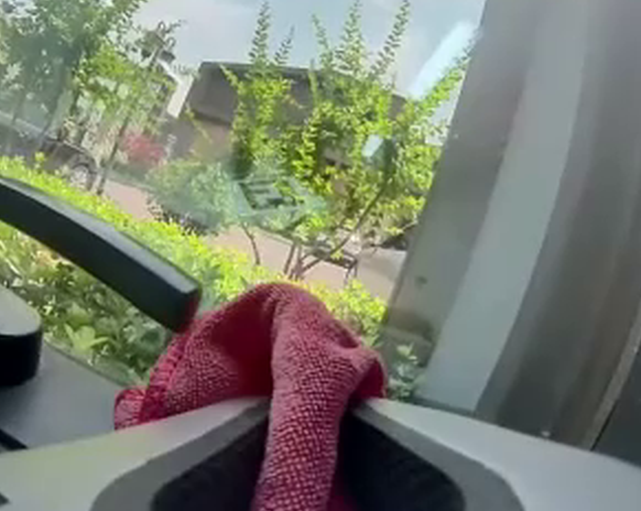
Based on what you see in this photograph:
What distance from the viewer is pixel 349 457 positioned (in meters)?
0.090

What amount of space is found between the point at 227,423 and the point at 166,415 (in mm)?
31

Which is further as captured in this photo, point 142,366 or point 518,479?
point 142,366

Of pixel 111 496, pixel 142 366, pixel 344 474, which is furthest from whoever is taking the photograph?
pixel 142 366

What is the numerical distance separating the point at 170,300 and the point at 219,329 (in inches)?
1.20

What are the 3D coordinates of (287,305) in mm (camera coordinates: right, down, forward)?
(-11, 16, 108)

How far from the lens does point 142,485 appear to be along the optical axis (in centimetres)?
5.2

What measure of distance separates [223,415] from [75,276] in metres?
0.554

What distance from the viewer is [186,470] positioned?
0.060 meters

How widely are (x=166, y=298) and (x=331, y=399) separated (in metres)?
0.052

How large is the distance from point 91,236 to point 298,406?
7.2 cm

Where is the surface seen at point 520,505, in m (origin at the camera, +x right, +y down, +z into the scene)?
(0.036, 0.046, 0.048)

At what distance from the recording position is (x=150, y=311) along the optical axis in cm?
8.0

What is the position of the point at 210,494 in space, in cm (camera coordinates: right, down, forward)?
(-2.5, 5.6, 6.7)

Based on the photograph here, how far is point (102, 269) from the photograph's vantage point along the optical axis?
79 mm

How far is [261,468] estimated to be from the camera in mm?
84

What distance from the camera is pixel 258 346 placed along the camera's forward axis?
0.347 feet

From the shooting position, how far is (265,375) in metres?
0.104

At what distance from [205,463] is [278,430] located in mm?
23

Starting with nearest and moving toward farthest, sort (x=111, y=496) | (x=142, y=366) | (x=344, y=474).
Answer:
(x=111, y=496), (x=344, y=474), (x=142, y=366)

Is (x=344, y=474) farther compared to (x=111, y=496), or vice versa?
(x=344, y=474)

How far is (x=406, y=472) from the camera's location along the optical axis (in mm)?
74
